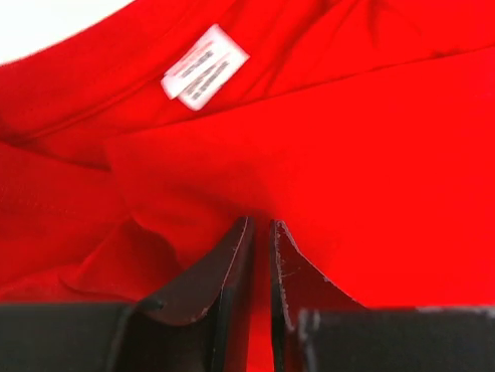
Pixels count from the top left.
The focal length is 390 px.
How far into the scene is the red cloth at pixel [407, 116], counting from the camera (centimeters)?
Somewhere near 15.8 centimeters.
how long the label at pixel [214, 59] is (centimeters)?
I'd guess 2.8 centimeters.
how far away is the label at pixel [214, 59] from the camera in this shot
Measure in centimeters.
It's roughly 13.8 centimeters from the lens.
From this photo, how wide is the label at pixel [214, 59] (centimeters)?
The label at pixel [214, 59]: about 1.6 centimeters.
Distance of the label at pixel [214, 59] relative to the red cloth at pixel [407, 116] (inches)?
Straight line: 3.1 inches.
